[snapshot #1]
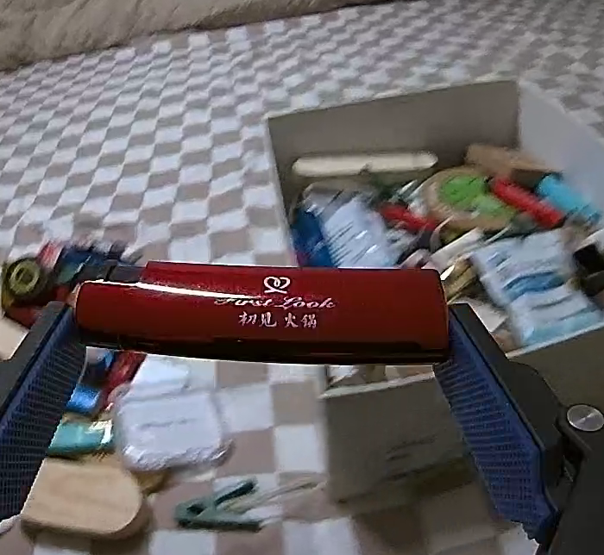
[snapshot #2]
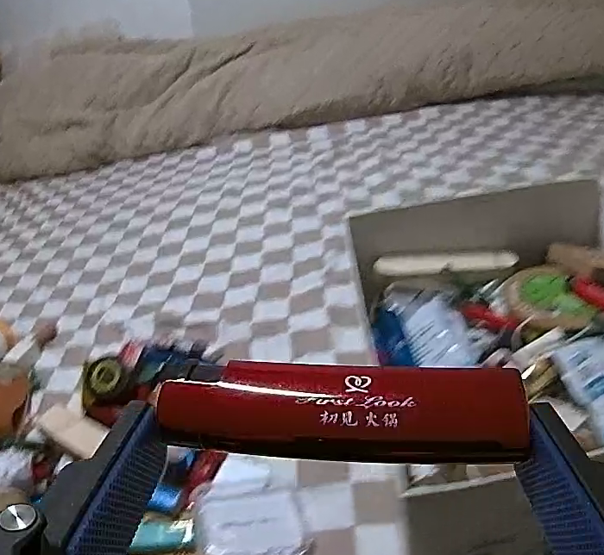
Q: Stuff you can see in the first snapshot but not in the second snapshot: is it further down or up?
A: down
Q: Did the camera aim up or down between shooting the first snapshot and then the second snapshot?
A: up
